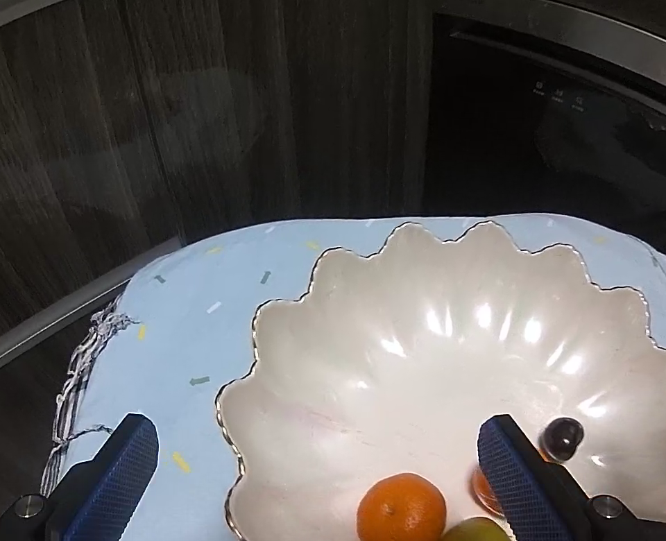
If I'm looking through this camera, how far away is the spot at pixel <122, 476>? (Unit: millimeters) Format: JSON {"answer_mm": 79}
how far is the spot at pixel <509, 194> from the spot at pixel <355, 124> in real life
(Unit: millimeters) Format: JSON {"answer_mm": 246}
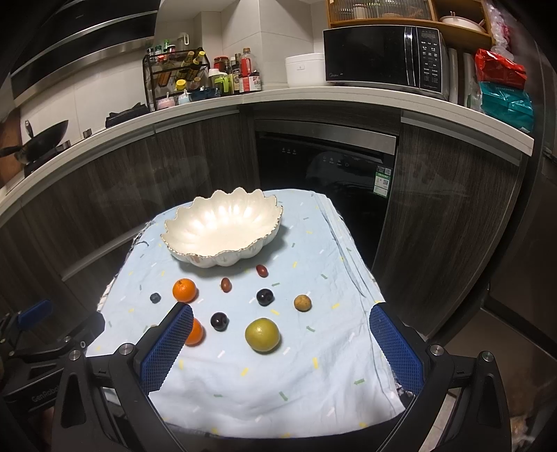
If I'm looking through this camera, how far away is the spot at pixel <232, 174>? (Unit: millimeters) Format: JSON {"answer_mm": 898}
how far is the spot at pixel <114, 174> from the spot at pixel <432, 241> in real life
(Unit: millimeters) Format: JSON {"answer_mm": 1008}
